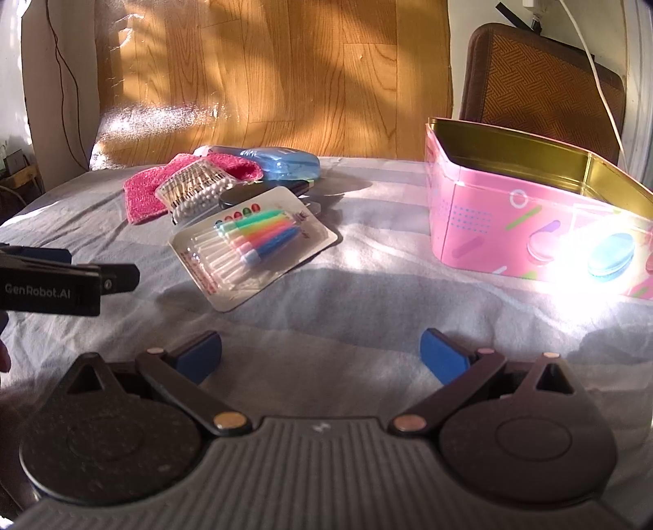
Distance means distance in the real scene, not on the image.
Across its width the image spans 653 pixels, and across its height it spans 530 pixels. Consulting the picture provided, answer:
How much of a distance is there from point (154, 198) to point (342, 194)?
8.40 inches

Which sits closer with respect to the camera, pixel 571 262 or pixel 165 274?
pixel 571 262

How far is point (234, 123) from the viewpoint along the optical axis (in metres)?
0.50

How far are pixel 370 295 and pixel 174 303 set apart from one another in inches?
4.68

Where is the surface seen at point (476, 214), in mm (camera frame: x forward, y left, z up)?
(156, -91, 27)

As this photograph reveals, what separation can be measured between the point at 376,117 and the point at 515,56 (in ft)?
0.88

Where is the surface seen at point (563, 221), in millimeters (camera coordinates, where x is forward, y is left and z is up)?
(134, -144, 23)

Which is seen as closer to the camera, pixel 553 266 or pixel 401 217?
pixel 553 266

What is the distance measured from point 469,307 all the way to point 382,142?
15.14 inches

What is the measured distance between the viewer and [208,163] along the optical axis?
0.30 m

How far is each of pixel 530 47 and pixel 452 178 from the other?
1.358ft

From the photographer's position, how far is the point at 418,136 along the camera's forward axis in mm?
457

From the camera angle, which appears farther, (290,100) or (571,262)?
(290,100)

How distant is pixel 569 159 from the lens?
330mm

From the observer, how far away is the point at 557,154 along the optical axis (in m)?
0.34

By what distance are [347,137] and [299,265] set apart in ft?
1.15

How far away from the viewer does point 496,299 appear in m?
0.16

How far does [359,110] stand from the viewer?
0.46 meters

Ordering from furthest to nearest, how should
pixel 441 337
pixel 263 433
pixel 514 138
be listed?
pixel 514 138 > pixel 441 337 > pixel 263 433

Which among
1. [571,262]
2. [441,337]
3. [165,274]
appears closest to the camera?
[441,337]

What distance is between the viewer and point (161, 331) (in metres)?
0.15

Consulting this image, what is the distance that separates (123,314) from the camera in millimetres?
163

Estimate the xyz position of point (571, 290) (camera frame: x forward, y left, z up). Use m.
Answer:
(0.153, -0.173, -0.020)
